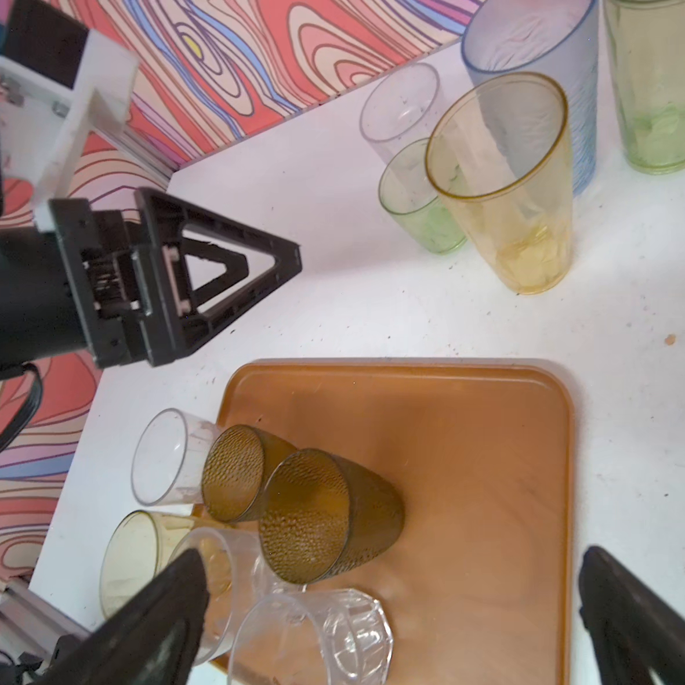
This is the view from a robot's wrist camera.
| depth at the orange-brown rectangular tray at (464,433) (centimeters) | 31.7 |
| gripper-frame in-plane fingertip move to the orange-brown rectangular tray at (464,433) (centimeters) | 6.6 to the right, 11.5 down |
